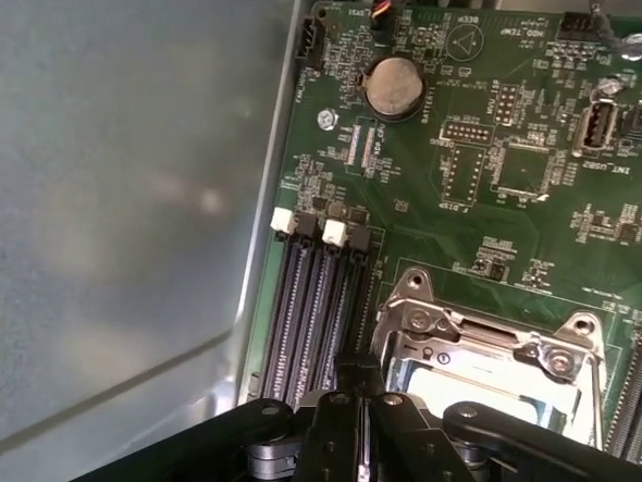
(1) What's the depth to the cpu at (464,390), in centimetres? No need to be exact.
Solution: 15
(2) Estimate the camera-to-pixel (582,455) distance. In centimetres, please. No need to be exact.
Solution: 9
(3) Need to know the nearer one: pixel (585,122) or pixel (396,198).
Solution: pixel (585,122)
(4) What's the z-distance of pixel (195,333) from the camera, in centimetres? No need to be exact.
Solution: 15
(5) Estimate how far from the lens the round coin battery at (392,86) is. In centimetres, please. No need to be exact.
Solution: 15
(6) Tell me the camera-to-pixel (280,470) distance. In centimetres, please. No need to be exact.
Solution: 11
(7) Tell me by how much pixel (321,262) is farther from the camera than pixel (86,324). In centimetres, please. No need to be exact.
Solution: 6
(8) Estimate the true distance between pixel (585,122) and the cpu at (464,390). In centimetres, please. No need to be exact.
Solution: 9
